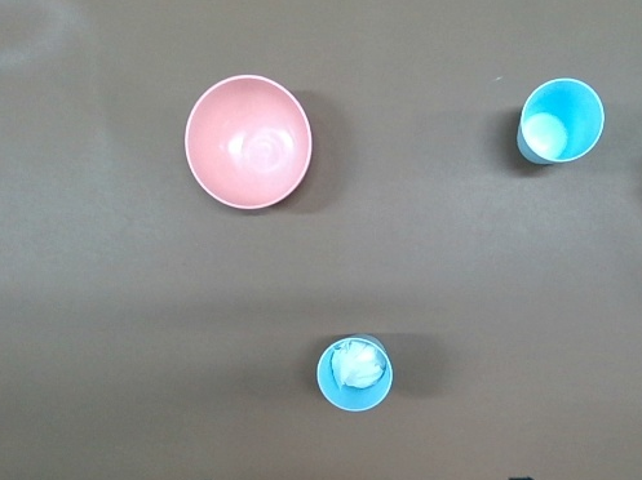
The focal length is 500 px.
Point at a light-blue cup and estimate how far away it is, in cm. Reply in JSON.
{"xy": [563, 114], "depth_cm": 52.3}
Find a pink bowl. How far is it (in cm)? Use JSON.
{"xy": [247, 127], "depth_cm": 55.0}
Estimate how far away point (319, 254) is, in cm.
57.6
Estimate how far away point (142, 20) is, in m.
0.557
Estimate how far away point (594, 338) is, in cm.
56.7
